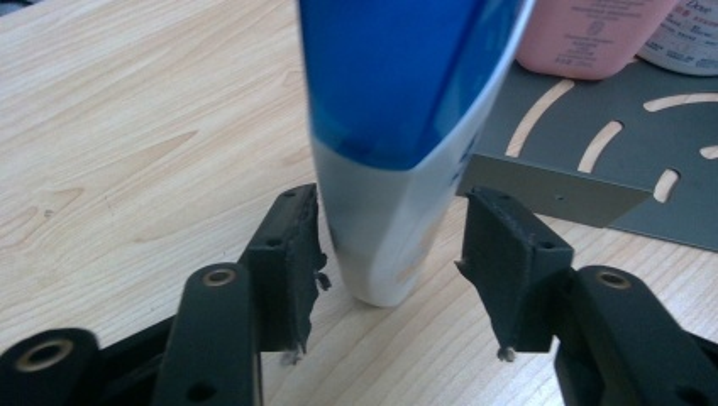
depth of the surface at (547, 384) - 6.3in.
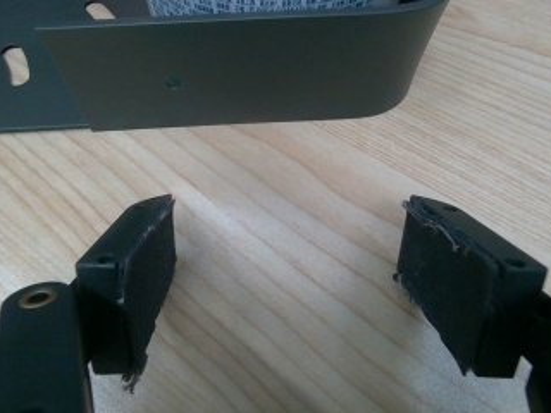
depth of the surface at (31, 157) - 4.8in.
